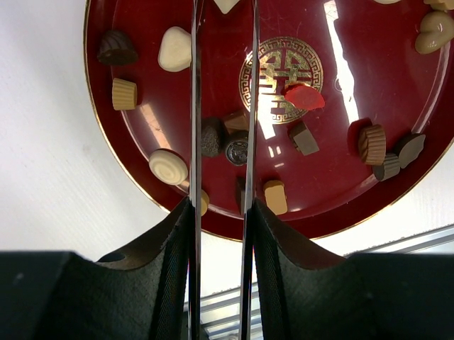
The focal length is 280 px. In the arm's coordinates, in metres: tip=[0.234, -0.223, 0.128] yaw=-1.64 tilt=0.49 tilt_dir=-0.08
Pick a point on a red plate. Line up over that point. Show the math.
Red plate: pixel (338, 46)
Where the gripper would land: (221, 150)
Error right in the image ~ 0.094 m
Error up in the image ~ 0.083 m
Image right, in the arm's axes = (cos(yaw), sin(yaw)) = (cos(-1.64), sin(-1.64)) = (-0.069, -0.998)
Image up, in the arm's axes = (-sin(yaw), cos(yaw)) = (0.998, -0.069)
Move = error right * image right + error up * image up = 0.094 * (-0.069, -0.998) + 0.083 * (0.998, -0.069) = (0.076, -0.100) m
Target = tip + move = (0.234, -0.223) + (0.076, -0.100) = (0.310, -0.323) m
Length of the move = sqrt(0.076**2 + (-0.100)**2) = 0.126 m
Lined up before the move (within 0.02 m)? 0.126 >= 0.02, so no
